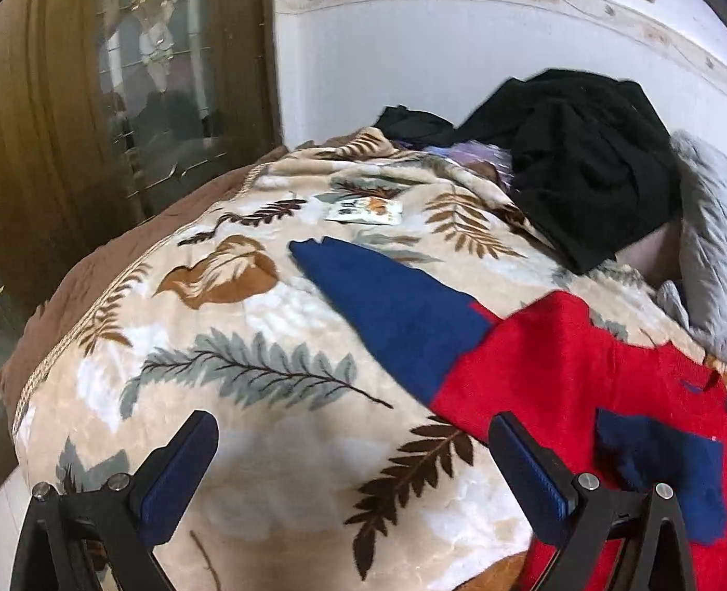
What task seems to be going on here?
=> A red and blue garment seems to be getting folded on a bed.
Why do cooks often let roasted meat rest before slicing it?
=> Resting helps the meat keep its juices when it is cut.
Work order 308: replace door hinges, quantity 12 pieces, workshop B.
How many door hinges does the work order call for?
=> The work order calls for 12 pieces.
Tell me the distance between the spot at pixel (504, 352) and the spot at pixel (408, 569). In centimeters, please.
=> 17.6 cm
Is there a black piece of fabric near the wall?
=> Yes, there is.
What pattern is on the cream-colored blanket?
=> It has a pattern of leaves in brown and grey.
